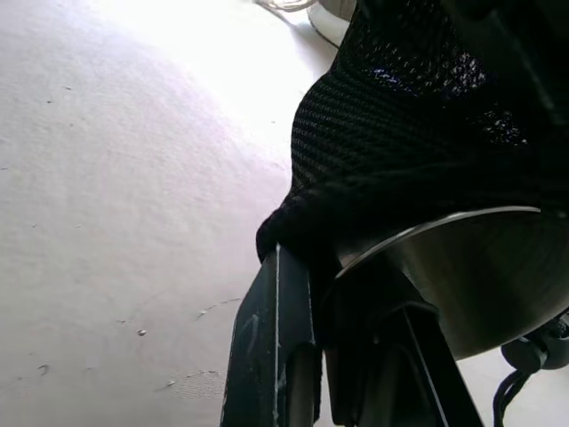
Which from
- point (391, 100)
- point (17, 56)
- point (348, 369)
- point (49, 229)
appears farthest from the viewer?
point (17, 56)

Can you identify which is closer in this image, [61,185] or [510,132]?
[510,132]

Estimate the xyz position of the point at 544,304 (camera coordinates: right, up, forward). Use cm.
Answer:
(7.5, -2.6, 9.9)

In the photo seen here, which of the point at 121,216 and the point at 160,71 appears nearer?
the point at 121,216

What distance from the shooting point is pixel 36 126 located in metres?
0.166

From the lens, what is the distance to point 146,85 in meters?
0.220

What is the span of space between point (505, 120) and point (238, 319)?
6.8 centimetres

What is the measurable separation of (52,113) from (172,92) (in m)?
0.071

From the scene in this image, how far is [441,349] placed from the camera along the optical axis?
59mm

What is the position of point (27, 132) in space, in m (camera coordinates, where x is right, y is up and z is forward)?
(-0.117, 0.037, 0.161)

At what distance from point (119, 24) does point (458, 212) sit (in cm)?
28.4

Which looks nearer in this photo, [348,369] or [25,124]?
[348,369]

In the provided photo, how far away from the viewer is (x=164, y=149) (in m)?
0.186

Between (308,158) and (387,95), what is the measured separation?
0.027m

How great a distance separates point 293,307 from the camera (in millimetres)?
63

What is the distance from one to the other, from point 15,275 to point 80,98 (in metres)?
0.114

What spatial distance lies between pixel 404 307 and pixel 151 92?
8.09 inches

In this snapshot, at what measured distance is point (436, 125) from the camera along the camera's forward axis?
0.263 feet

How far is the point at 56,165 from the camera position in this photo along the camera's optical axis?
15.4cm

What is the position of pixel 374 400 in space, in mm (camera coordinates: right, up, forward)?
(17, -33, 61)

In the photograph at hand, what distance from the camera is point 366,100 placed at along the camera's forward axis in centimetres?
9.7

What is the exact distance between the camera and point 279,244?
0.249 feet

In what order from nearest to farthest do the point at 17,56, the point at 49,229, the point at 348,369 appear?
the point at 348,369 → the point at 49,229 → the point at 17,56
